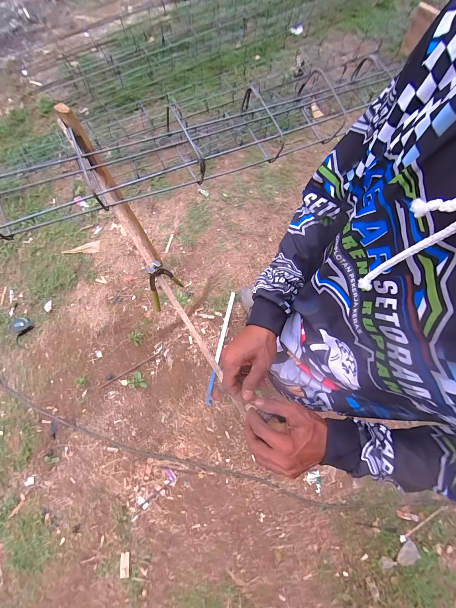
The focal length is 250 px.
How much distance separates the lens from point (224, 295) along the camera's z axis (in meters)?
1.452

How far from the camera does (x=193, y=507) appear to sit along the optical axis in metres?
1.149

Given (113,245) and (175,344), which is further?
(113,245)

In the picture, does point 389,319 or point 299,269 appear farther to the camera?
point 299,269

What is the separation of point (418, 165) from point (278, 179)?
1723 mm

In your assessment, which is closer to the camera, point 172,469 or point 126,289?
point 172,469

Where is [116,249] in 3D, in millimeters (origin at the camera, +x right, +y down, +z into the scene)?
(-696, -340, 1571)

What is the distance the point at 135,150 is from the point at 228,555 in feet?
7.733

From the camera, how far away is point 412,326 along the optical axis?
0.209 meters

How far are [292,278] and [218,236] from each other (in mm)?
1254

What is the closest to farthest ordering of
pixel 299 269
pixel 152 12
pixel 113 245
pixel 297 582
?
pixel 299 269 → pixel 297 582 → pixel 113 245 → pixel 152 12

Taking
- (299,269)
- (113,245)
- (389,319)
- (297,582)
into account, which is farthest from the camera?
(113,245)

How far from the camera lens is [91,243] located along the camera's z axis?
5.155ft

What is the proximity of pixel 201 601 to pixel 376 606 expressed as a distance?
760 millimetres

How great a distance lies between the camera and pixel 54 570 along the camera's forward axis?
1076 millimetres

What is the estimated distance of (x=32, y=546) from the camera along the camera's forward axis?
110.1 cm

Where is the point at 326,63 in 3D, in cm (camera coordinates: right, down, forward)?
(75.0, -182.5, 191.1)

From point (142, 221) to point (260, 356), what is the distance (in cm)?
153.4

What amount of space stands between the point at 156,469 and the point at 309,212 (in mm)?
1314

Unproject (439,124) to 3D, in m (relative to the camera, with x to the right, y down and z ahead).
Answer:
(0.163, -0.138, 0.193)

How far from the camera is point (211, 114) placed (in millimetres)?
1807

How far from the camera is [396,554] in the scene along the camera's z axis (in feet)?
3.702

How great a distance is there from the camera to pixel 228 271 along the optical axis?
1499 millimetres
